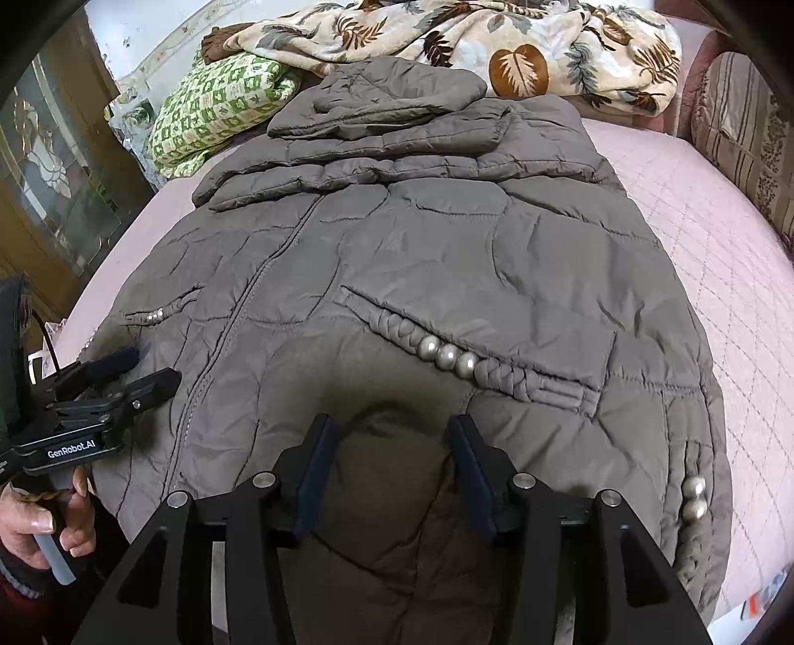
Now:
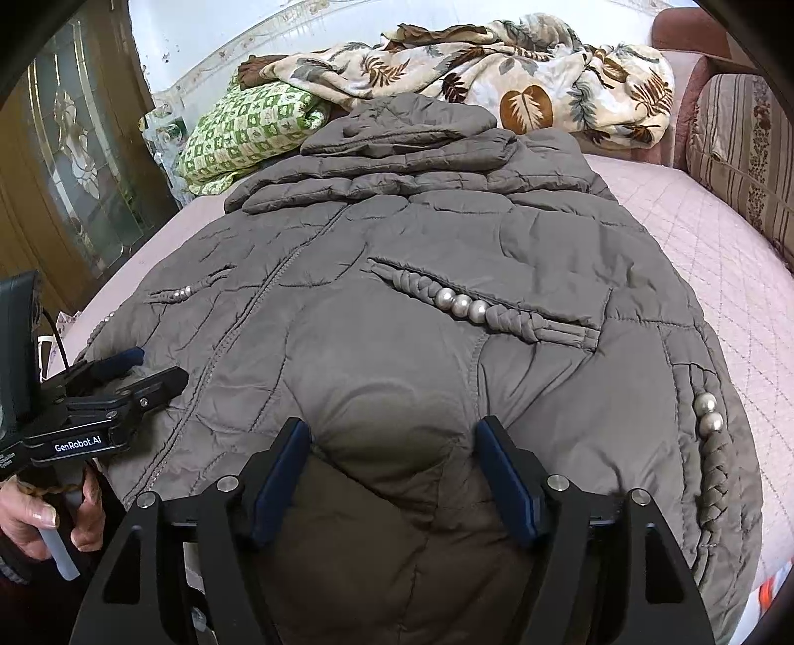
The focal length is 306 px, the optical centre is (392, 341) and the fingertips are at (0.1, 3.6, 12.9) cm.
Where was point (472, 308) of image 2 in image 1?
[459, 362]
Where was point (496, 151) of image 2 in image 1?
[488, 132]
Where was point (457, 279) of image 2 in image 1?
[443, 324]
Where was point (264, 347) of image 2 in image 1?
[236, 407]
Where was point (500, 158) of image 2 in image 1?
[493, 140]
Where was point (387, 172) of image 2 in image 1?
[363, 157]
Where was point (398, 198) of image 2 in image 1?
[376, 188]
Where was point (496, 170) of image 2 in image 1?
[487, 154]
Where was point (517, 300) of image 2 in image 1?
[511, 353]
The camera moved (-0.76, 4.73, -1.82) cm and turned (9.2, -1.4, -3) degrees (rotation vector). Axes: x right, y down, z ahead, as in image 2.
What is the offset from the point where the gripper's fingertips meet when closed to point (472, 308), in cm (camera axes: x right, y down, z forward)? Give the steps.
Same point in image 1: (459, 362)
Lens distortion: small
Corrected for the turn = (459, 362) rotated by (-9.2, 1.4, 3) degrees = (466, 416)
Shift in y = 416 - 308 = 108 px
Pixels from centre = 416 - 341 = 75 px
Depth = (focal length * move down - pixels from centre * move ahead) / shift = (306 * 4.73 - 75 * (-1.82)) / 108 = (1447.38 - (-136.5)) / 108 = 1583.88 / 108 = 14.7 cm
Right of the camera: about 4.0 cm
Down from the camera: about -1.7 cm
From the fingertips = (right, down, depth) - fingertips = (4.0, -1.7, 14.7) - (0.1, 3.6, 12.9) = (3.9, -5.3, 1.8) cm
Between the fingers? no
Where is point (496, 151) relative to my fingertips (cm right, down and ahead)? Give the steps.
Same point in image 1: (488, 132)
Lens distortion: significant, but it mostly cancels in the depth
Corrected for the turn = (488, 132) rotated by (-9.2, 1.4, 3) degrees = (496, 201)
Shift in y = 201 - 151 = 50 px
Pixels from centre = 201 - 341 = -140 px
Depth = (focal length * move down - pixels from centre * move ahead) / shift = (306 * 4.73 - (-140) * (-1.82)) / 50 = (1447.38 - 254.8) / 50 = 1192.58 / 50 = 23.9 cm
Right of the camera: about 10.1 cm
Down from the camera: about -18.2 cm
From the fingertips = (right, down, depth) - fingertips = (10.1, -18.2, 23.9) - (0.1, 3.6, 12.9) = (10.0, -21.8, 11.0) cm
Between the fingers? no
